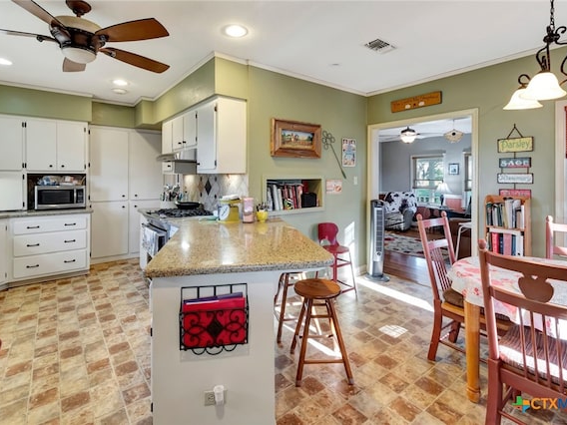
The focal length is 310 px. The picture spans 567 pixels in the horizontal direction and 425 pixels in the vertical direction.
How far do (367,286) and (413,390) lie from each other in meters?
1.95

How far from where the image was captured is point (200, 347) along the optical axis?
1465 millimetres

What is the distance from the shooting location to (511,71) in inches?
123

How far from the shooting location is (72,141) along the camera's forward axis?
14.3ft

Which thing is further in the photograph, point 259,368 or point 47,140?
point 47,140

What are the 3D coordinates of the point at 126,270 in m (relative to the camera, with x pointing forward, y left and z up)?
(4.53, 2.36, -0.88)

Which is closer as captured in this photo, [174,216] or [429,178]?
[174,216]

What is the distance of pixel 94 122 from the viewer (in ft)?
15.4

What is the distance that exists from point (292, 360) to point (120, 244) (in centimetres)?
396

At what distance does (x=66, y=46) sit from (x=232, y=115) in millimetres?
1466

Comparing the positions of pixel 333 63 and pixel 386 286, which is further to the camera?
pixel 386 286

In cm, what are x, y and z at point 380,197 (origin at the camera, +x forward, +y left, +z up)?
(915, -290, 46)

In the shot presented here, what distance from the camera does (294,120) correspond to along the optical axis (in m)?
3.58

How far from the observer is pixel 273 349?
1.57 m

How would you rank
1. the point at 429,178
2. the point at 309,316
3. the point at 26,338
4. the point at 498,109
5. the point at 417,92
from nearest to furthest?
the point at 309,316, the point at 26,338, the point at 498,109, the point at 417,92, the point at 429,178

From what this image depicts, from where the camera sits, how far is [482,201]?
3.37 meters

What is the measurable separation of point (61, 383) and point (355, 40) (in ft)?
11.6

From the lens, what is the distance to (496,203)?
10.6ft

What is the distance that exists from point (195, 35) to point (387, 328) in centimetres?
314

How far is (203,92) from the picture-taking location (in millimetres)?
3218

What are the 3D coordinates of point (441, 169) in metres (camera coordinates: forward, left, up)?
(9.07, -4.65, 1.28)

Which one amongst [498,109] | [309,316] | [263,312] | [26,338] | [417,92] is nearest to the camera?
[263,312]

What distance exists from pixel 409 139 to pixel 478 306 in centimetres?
565
